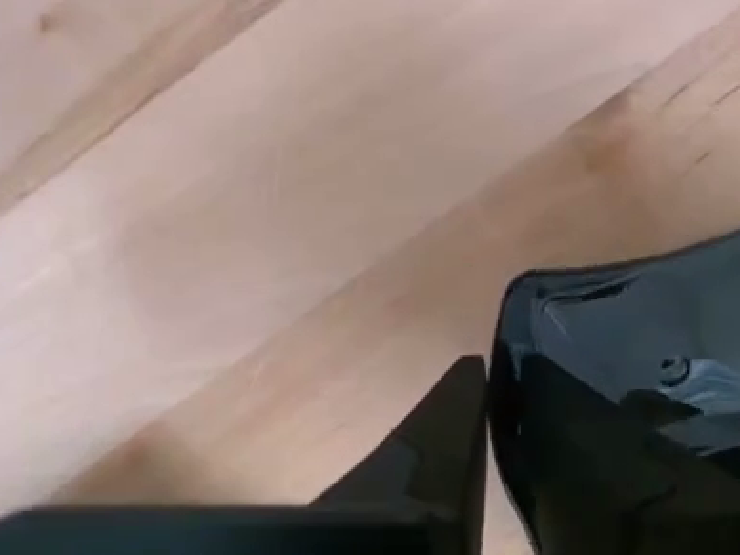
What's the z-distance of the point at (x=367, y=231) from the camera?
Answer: 119 millimeters.
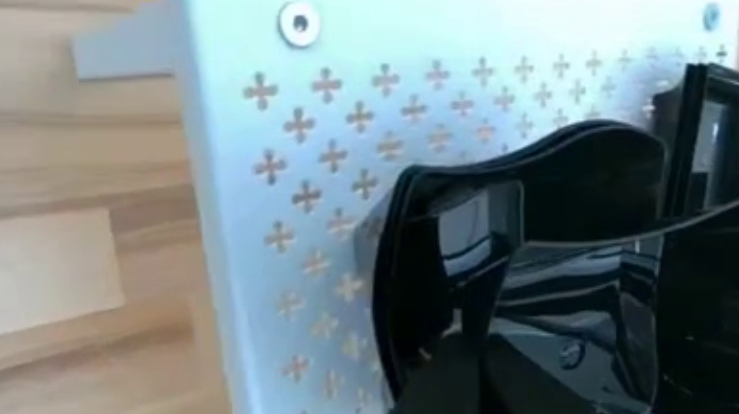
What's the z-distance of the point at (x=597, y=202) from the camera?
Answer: 149 millimeters.
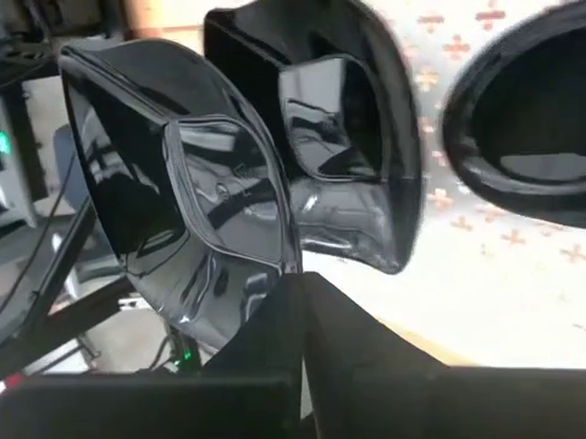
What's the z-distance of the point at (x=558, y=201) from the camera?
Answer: 96 millimeters.
